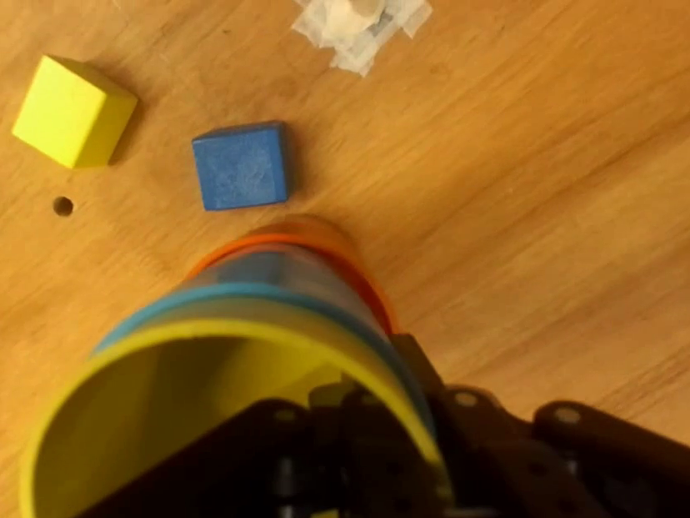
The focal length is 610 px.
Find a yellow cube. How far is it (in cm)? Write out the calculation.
Pixel: (77, 107)
Edge pixels: (28, 92), (119, 136)
Span in pixels = sqrt((119 - 28)^2 + (136 - 92)^2) = 101 px
Real span: about 3.9 cm
Distance from the camera = focal length * real span / span in pixels = 610 * 3.9 / 101 = 23.6 cm
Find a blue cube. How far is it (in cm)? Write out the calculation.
Pixel: (241, 153)
Edge pixels: (197, 172), (285, 161)
Span in pixels = sqrt((285 - 197)^2 + (172 - 161)^2) = 89 px
Real span: about 3.5 cm
Distance from the camera = focal length * real span / span in pixels = 610 * 3.5 / 89 = 24.0 cm
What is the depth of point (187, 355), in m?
0.177
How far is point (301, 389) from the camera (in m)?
0.209
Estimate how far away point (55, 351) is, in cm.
31.2
